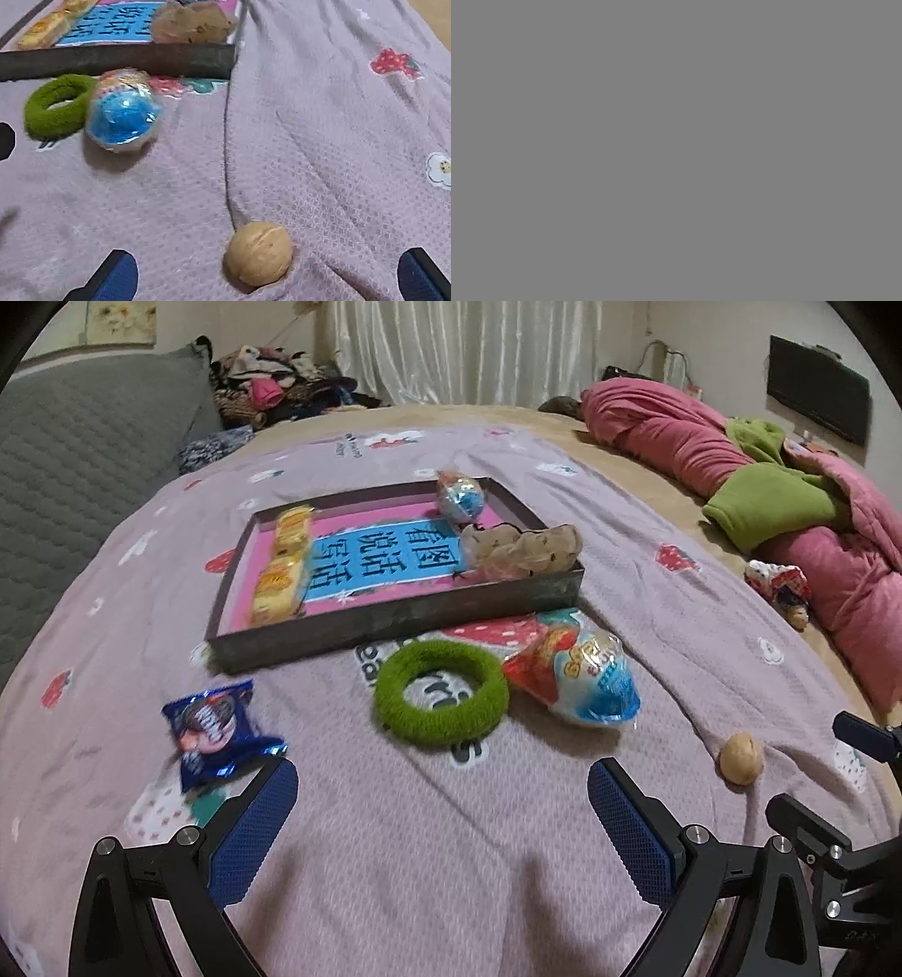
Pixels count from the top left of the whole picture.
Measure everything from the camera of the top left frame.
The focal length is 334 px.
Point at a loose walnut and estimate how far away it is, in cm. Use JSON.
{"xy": [257, 252], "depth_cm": 15.9}
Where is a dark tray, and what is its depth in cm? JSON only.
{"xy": [110, 64], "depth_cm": 29.0}
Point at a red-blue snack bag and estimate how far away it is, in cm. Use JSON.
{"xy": [124, 115], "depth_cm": 18.5}
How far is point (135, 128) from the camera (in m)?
0.19
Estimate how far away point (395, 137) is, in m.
0.25
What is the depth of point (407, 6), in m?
0.48
